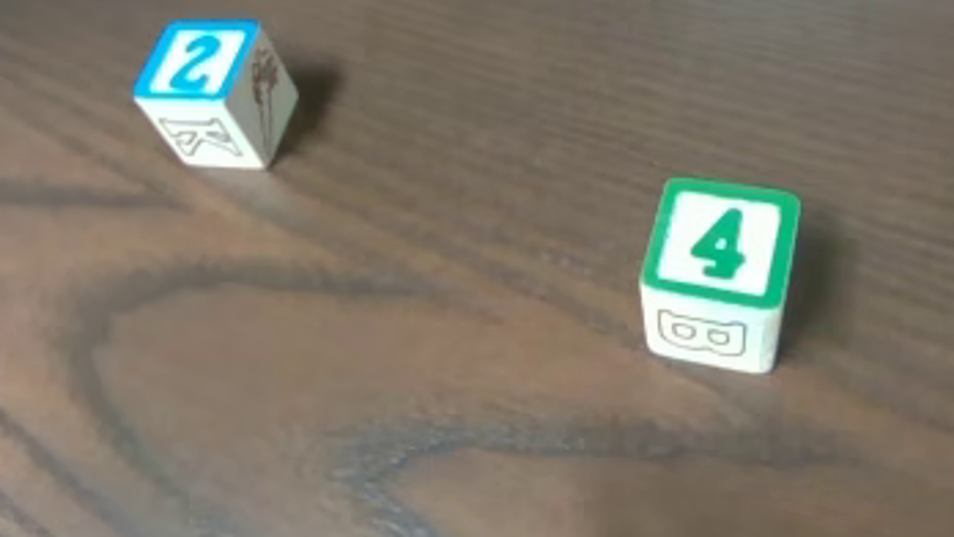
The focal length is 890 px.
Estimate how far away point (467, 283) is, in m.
0.23
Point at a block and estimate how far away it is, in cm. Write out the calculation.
Location: (719, 256)
Edge pixels: (700, 364), (732, 183)
Apparent size = √((732 - 700)² + (364 - 183)²) = 184 px
True size ≈ 4.2 cm
Depth = focal length × true size / apparent size = 890 × 4.2 / 184 = 20.3 cm
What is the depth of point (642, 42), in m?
0.26
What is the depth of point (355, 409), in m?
0.22
